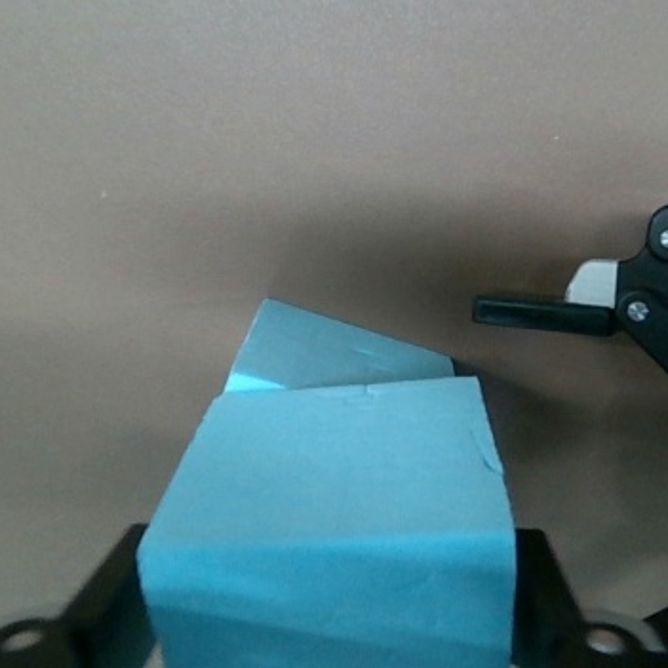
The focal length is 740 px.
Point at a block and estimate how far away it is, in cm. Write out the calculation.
Location: (326, 556)
Endpoints: (139, 551), (512, 551)
Size in the image = 512 - 139 = 373 px
Physical size: about 6.0 cm
Depth = focal length * physical size / size in the image = 740 * 6.0 / 373 = 11.9 cm
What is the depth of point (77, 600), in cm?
12.2
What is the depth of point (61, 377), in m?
0.240
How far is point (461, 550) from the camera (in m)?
0.118
